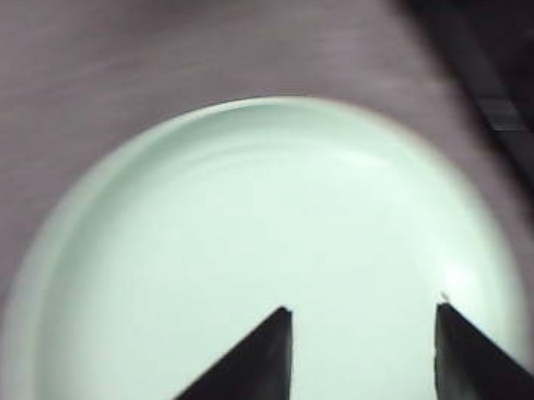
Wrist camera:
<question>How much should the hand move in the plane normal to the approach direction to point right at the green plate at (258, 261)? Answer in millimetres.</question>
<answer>left: 48, then down: 81</answer>
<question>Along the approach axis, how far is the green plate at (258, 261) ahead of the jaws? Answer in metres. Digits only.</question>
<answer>0.171</answer>
